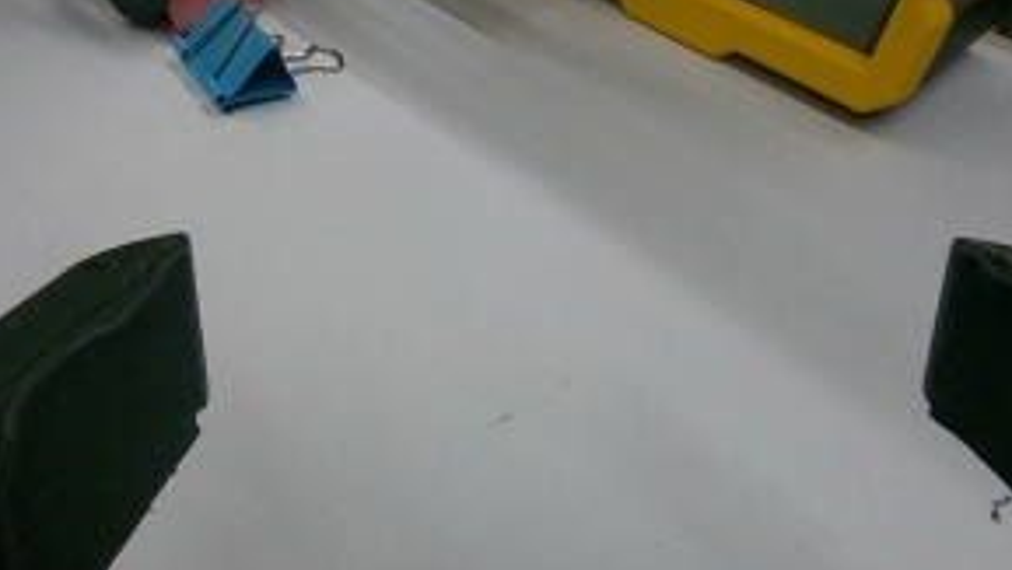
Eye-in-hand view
How far is the small blue binder clip from where the picture was taken? [cm] Answer in JSON.
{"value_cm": 25.2}
How wide do my fingers need to spread to hold the small blue binder clip? [cm] Answer in JSON.
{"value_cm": 2.8}
